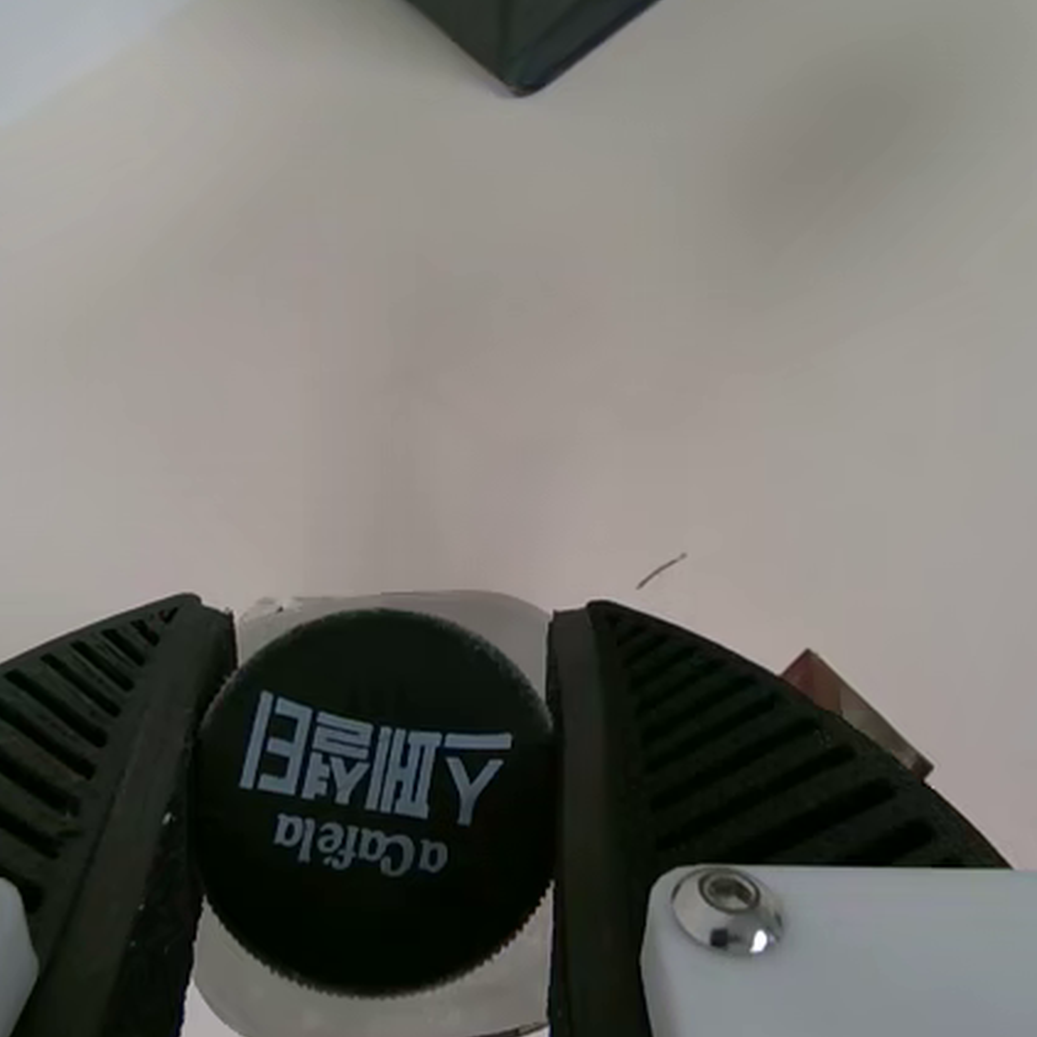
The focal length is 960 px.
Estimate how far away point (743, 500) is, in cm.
36.2
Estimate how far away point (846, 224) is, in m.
0.41
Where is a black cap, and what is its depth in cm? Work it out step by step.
Pixel: (374, 767)
Edge pixels: (373, 610), (373, 993)
Span in pixels = 993 - 610 = 383 px
Physical span ≈ 3.9 cm
Distance from the camera = focal length * physical span / span in pixels = 960 * 3.9 / 383 = 9.8 cm
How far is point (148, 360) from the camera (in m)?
0.36
